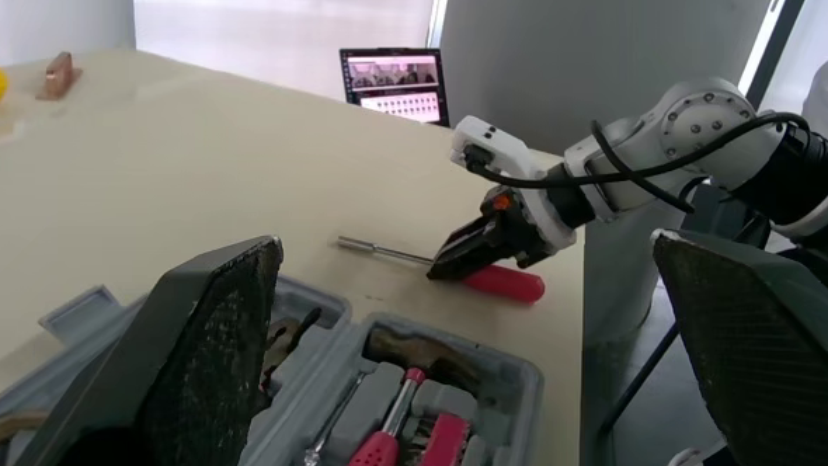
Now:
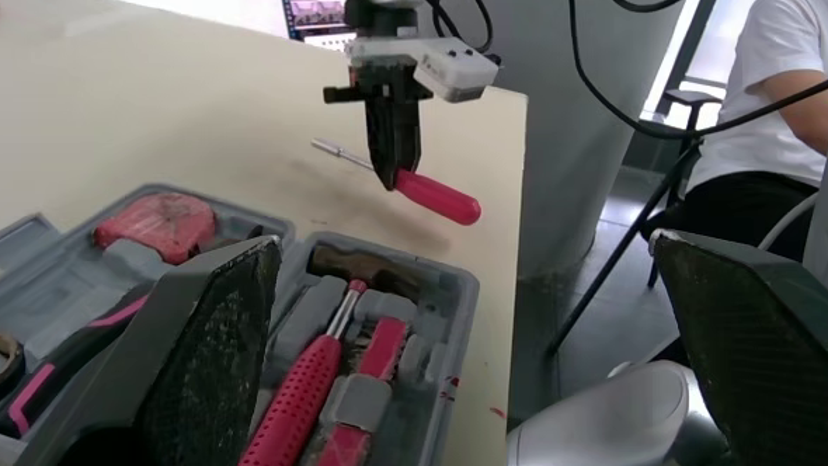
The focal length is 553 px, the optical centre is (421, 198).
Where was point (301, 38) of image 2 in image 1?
[357, 100]
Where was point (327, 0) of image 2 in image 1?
[384, 63]
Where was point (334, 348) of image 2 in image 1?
[391, 447]
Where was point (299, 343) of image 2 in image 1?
[354, 440]
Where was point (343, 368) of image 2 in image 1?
out of view
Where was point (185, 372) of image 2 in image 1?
on the gripper
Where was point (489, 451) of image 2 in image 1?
out of view
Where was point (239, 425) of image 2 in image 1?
on the gripper
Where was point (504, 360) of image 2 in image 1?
out of view
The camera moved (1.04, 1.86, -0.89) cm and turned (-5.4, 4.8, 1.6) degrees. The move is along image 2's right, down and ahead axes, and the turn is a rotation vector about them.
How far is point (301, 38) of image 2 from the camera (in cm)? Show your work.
Same point in image 1: (357, 100)
Lens distortion: small
With the camera's turn undone = (357, 100) rotated by (5.4, -4.8, -1.6) degrees = (304, 46)
Disparity in y = 46 - 38 = 8 px, too small to triangulate
Depth by eye ≈ 105.5 cm
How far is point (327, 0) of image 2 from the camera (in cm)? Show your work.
Same point in image 1: (384, 63)
Lens distortion: small
With the camera's turn undone = (384, 63) rotated by (5.4, -4.8, -1.6) degrees = (331, 6)
Disparity in y = 6 - 0 = 6 px, too small to triangulate
Depth by eye ≈ 109.2 cm
